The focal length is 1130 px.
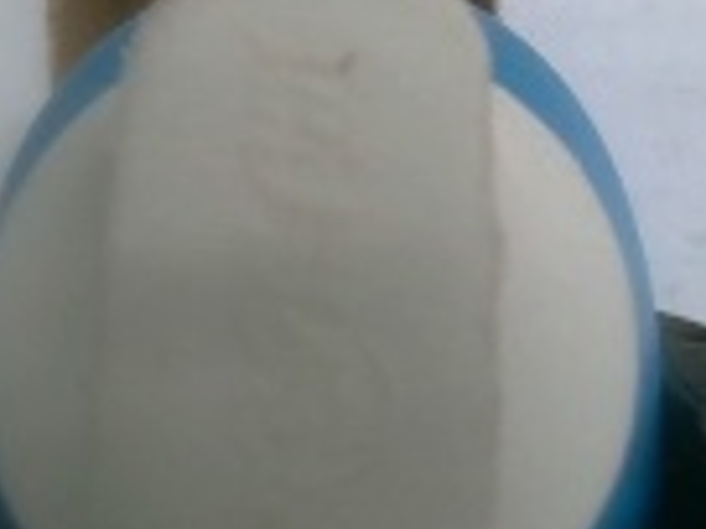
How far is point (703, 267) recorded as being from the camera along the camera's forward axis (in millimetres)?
415

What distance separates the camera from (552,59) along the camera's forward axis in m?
0.430

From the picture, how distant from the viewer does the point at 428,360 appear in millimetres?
73

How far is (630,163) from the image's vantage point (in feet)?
1.384

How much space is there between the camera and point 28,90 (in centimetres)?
42.8

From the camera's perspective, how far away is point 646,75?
1.408 feet

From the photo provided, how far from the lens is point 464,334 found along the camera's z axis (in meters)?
0.074

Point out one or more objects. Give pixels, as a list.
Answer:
- blue bottle (314,500)
